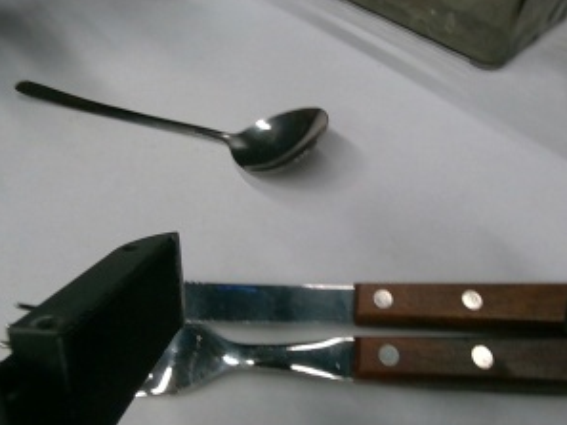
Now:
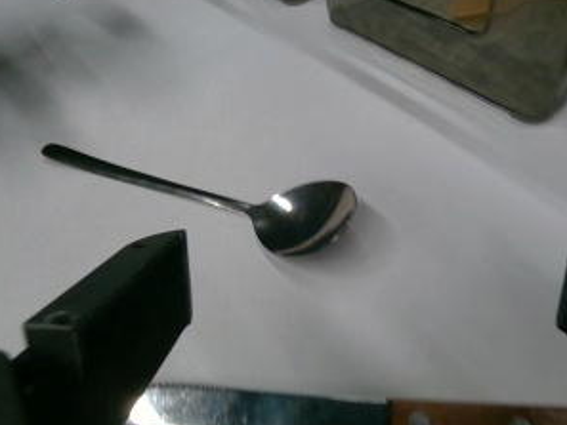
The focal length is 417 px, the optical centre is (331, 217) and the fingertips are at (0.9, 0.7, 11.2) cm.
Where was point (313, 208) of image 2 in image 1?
[287, 130]
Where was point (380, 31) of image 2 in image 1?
out of view
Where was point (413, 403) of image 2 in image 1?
[377, 285]
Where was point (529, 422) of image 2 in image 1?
[479, 293]
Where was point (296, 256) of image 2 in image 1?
[270, 169]
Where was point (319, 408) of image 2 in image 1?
[292, 295]
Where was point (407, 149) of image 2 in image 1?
[375, 89]
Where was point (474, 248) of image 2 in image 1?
[434, 168]
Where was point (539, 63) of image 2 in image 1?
[494, 19]
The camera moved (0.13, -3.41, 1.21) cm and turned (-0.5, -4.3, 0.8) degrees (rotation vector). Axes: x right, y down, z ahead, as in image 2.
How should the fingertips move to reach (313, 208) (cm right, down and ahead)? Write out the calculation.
In image 1: (287, 130)
Lens distortion: small
With the camera's turn undone = (287, 130) rotated by (0.5, 4.3, -0.8) degrees = (317, 127)
Shift in y = 127 - 208 = -81 px
Pixels from centre = 127 - 217 = -90 px
Depth = (focal length * move down - pixels from centre * move ahead) / shift = (417 * (-3.41) - (-90) * 1.21) / (-81) = (-1421.97 - (-108.9)) / (-81) = -1313.07 / (-81) = 16.2 cm
Right of the camera = (x - centre x) * depth / focal length = (313 - 331) * 16.2 / 417 = -0.7 cm
Down from the camera = (y - centre y) * depth / focal length = (208 - 217) * 16.2 / 417 = -0.3 cm
From the fingertips = (right, down, depth) - fingertips = (-0.7, -0.3, 16.2) - (0.9, 0.7, 11.2) = (-1.6, -1.0, 5.0) cm
Between the fingers? no
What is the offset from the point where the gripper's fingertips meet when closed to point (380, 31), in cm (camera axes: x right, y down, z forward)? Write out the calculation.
In image 1: out of view, so can't triangulate
Depth ≈ 22.5 cm
Right of the camera = (x - centre x) * depth / focal length = (380 - 331) * 22.5 / 417 = 2.6 cm
Down from the camera = (y - centre y) * depth / focal length = (31 - 217) * 22.5 / 417 = -10.0 cm
From the fingertips = (right, down, depth) - fingertips = (2.6, -10.0, 22.5) - (0.9, 0.7, 11.2) = (1.7, -10.7, 11.3) cm
Between the fingers? no
